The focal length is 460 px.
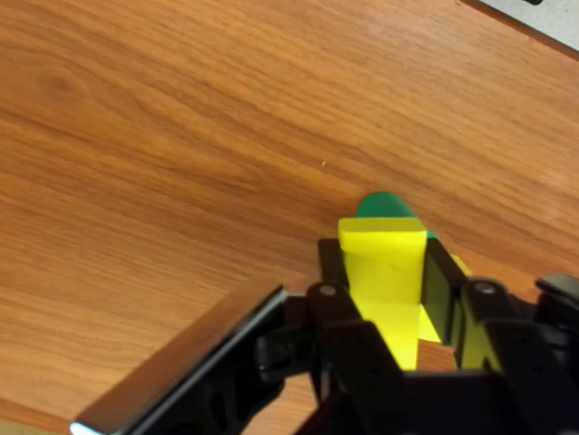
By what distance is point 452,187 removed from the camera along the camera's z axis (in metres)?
0.279

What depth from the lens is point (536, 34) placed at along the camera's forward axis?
0.843ft

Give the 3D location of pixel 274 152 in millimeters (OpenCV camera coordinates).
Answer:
(-9, -38, 268)

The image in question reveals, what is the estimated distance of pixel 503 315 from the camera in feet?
0.366

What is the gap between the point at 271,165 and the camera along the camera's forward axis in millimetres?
270

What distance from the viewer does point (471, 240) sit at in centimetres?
29.2

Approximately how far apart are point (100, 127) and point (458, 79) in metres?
0.204

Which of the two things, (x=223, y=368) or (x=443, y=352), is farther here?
(x=443, y=352)

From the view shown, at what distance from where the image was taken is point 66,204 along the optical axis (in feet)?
0.899

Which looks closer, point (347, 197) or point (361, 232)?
point (361, 232)

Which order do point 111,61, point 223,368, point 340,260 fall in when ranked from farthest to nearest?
point 111,61 → point 340,260 → point 223,368

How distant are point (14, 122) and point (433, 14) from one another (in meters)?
0.238

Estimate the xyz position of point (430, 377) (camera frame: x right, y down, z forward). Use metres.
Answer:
(0.030, 0.033, 0.094)

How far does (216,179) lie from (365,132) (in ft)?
0.301

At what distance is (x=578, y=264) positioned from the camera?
0.300 meters

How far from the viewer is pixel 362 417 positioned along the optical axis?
0.241 ft

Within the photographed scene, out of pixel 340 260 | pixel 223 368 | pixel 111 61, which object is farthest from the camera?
pixel 111 61

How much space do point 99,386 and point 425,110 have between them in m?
0.279

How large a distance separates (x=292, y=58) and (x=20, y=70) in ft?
0.478

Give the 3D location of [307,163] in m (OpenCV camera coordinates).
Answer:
(0.011, -0.032, 0.270)

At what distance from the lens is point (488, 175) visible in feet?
0.911

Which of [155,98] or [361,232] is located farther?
[155,98]

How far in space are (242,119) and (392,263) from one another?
0.138m
